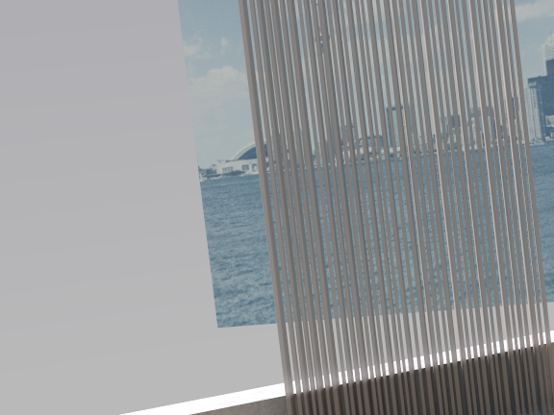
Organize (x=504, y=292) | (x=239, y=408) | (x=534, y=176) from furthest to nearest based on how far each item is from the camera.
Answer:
1. (x=534, y=176)
2. (x=504, y=292)
3. (x=239, y=408)

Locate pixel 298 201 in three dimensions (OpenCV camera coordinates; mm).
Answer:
(78, -23, 3063)

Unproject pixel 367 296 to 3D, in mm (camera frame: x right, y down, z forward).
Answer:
(335, 327, 3133)

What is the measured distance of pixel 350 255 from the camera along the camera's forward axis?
10.2 feet

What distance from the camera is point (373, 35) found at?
3131 mm

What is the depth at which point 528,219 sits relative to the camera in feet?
10.9

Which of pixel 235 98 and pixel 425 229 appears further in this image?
pixel 235 98

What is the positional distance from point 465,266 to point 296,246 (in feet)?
2.23

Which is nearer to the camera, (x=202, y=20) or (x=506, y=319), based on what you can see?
(x=506, y=319)

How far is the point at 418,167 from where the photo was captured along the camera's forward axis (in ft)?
10.5

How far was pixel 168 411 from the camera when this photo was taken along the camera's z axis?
3110 mm

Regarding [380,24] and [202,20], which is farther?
[202,20]

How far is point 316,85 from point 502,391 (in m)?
1.42

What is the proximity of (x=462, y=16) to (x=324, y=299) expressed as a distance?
30204 mm

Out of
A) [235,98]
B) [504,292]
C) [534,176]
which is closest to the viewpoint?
[504,292]

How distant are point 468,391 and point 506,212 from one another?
2.31ft

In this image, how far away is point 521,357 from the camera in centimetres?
336

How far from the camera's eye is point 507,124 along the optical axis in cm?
3143

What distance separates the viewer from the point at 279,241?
304 cm

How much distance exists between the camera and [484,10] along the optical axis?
3283mm

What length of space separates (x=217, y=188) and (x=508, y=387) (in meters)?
31.2

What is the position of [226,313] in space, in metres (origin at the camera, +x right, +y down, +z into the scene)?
(-2.04, 4.30, 34.58)

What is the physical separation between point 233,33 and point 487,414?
31.5m
